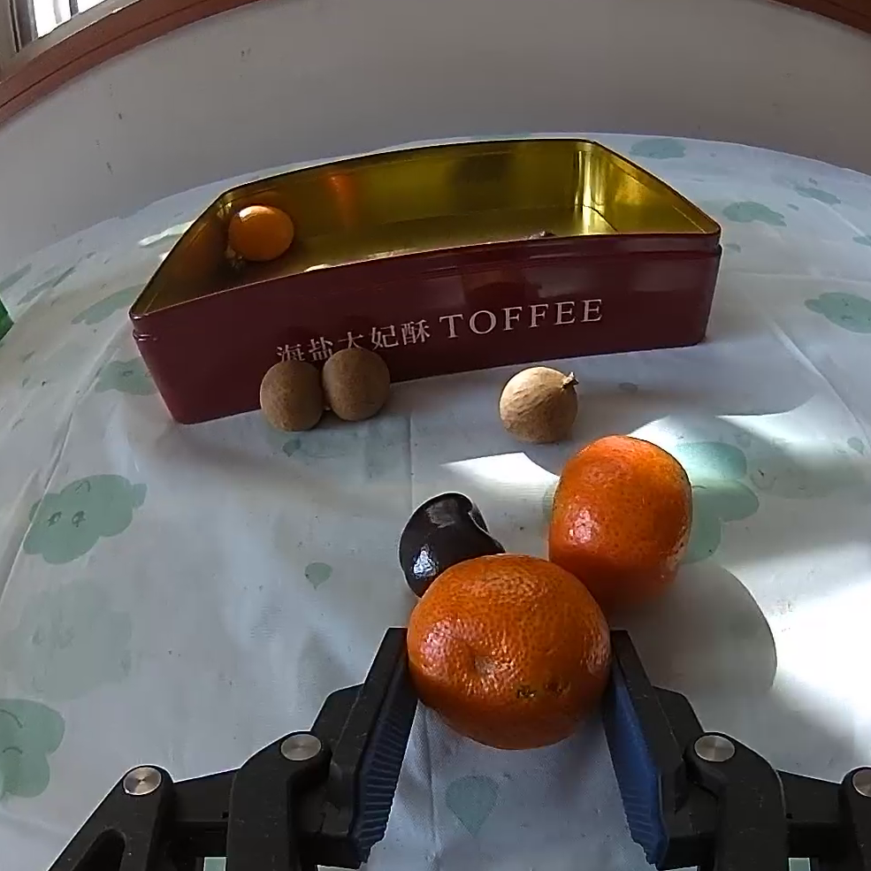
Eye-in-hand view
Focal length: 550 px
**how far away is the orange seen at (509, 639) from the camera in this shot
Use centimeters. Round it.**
It's about 10 cm away.

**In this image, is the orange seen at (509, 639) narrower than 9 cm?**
yes

